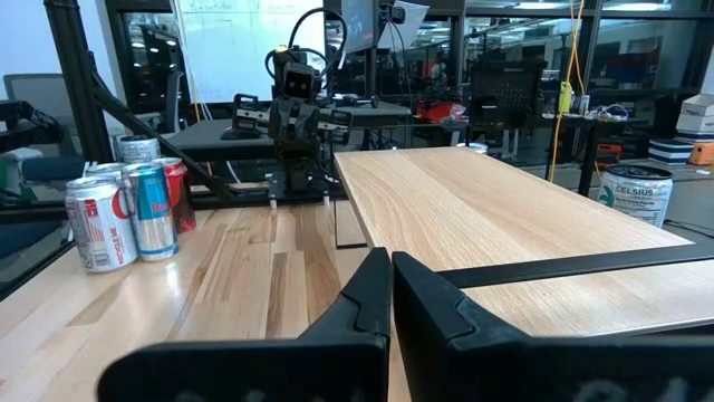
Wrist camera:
The true length of the silver can at [95, 202], not its pixel size, is 126 millimetres.
Between the silver can at [95, 202] and the blue can at [142, 174], the distance is 65 millimetres.
The estimated length of the blue can at [142, 174] is 140 millimetres.
The depth at the silver can at [95, 202] is 455 millimetres.
